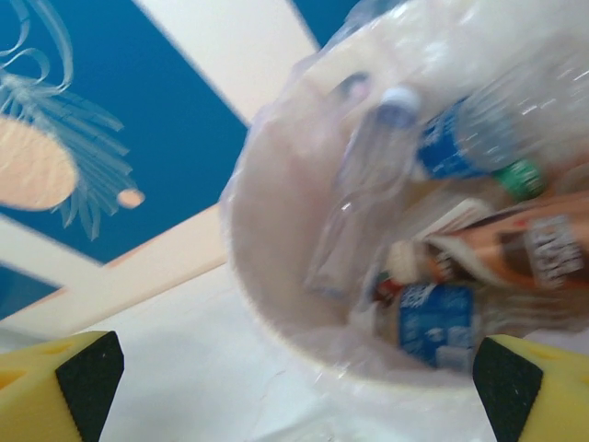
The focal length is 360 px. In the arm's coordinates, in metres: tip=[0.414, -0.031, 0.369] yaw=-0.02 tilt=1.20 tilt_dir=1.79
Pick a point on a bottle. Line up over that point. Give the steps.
Bottle: pixel (535, 106)
Where the gripper would land: (382, 398)
Offset right in the image ~ 0.115 m
Offset up in the image ~ 0.189 m
Image right, in the arm's axes = (cos(yaw), sin(yaw)) = (cos(-0.02), sin(-0.02)) = (1.000, -0.020)
Image up, in the arm's axes = (-sin(yaw), cos(yaw)) = (0.020, 1.000)
Move = offset right * image right + offset up * image up = 0.115 * (1.000, -0.020) + 0.189 * (0.020, 1.000) = (0.119, 0.187) m
New position = tip + move = (0.414, -0.031) + (0.119, 0.187) = (0.533, 0.156) m
Length of the move = sqrt(0.119**2 + 0.187**2) = 0.222 m
Lined up before the move (within 0.02 m)? 0.222 >= 0.02, so no
